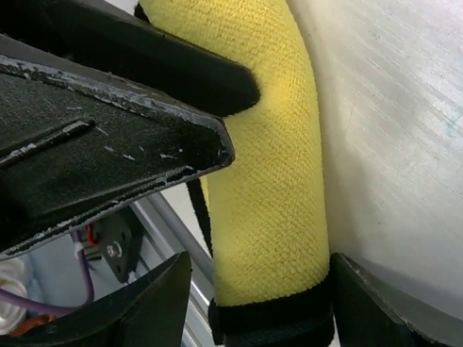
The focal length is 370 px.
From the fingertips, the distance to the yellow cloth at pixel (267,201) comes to 3.4 centimeters.
